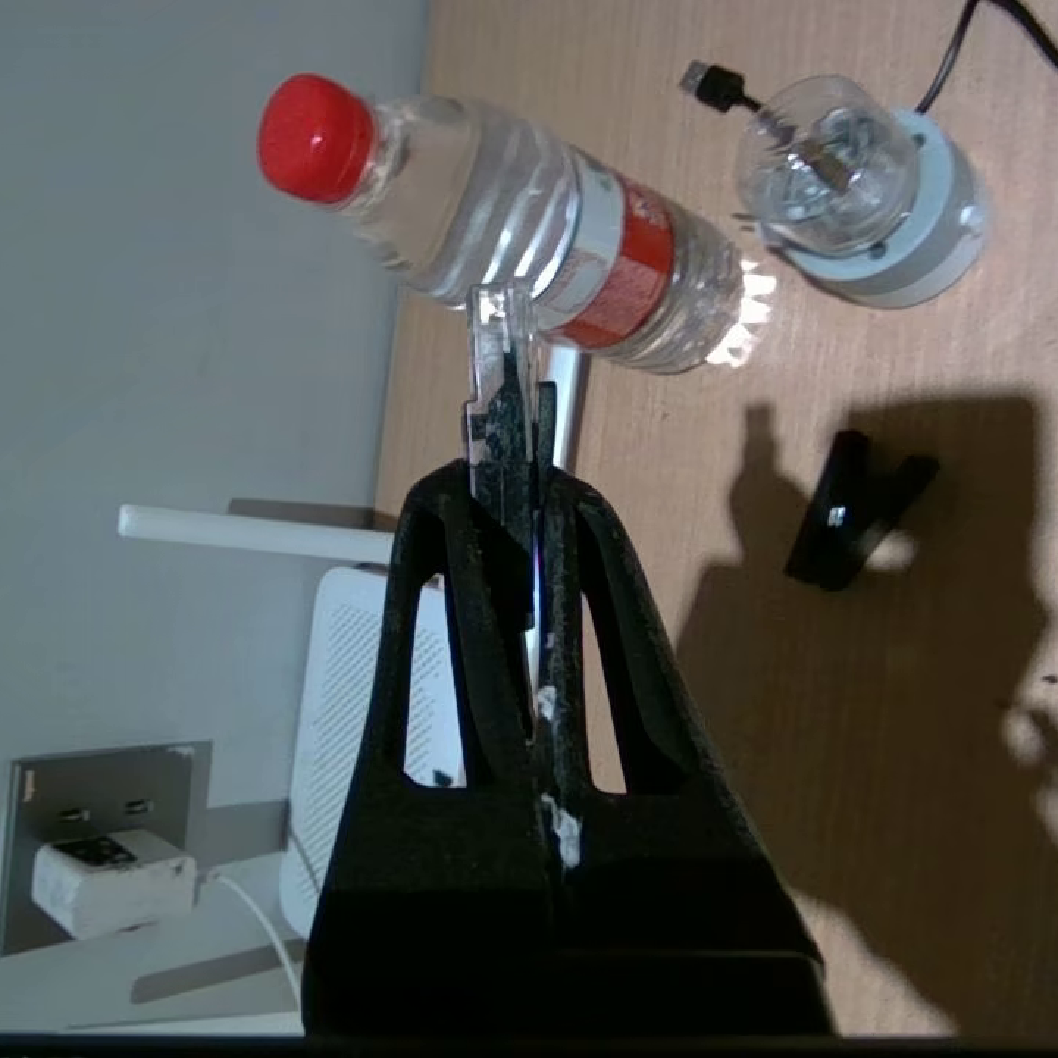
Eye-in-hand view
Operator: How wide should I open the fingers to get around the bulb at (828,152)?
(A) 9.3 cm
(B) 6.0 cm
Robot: (B)
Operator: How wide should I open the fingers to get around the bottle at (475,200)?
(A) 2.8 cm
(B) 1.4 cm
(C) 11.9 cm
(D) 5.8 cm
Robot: (D)
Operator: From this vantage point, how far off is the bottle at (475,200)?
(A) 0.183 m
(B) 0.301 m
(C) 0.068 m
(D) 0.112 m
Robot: (B)
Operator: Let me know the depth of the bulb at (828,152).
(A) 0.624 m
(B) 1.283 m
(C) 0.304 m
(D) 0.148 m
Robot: (C)
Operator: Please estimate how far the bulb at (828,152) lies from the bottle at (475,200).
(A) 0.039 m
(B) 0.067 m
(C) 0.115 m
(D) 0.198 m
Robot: (C)
